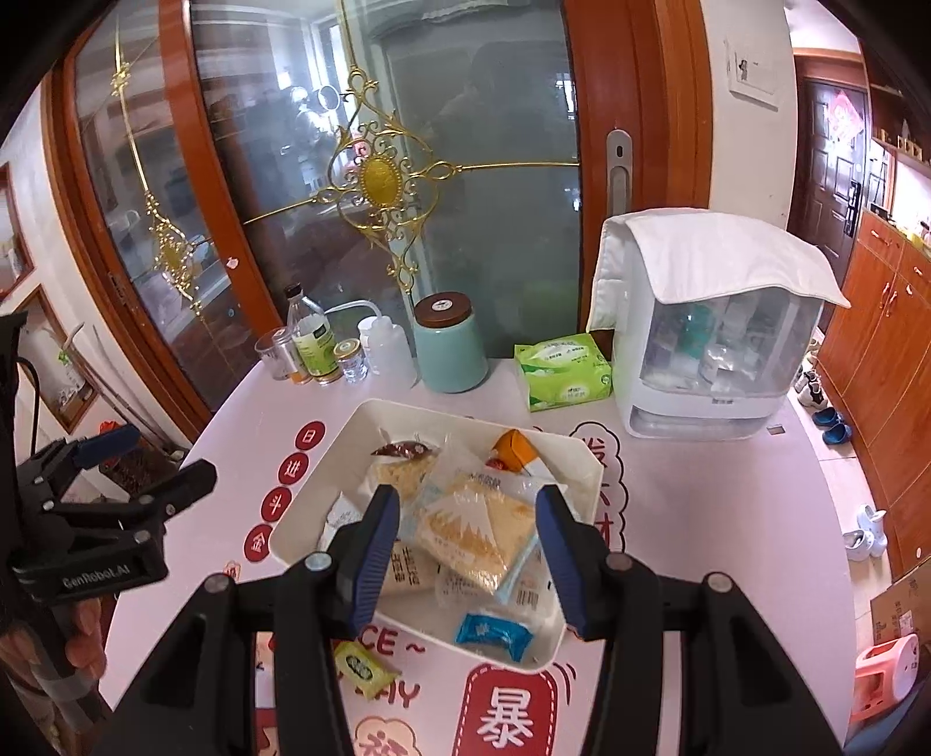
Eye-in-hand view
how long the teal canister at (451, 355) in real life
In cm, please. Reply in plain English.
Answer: The longest side of the teal canister at (451, 355) is approximately 16.0 cm.
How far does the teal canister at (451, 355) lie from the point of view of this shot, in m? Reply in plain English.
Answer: Along the camera's viewing axis, the teal canister at (451, 355) is 0.525 m out.
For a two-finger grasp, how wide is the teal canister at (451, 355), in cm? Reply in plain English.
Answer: The real width of the teal canister at (451, 355) is roughly 9.9 cm.
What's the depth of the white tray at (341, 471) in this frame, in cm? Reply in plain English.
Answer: From the viewpoint of this photo, the white tray at (341, 471) is 43.2 cm away.
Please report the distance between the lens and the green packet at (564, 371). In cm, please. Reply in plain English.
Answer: Relative to the camera, the green packet at (564, 371) sits at a depth of 48.7 cm.
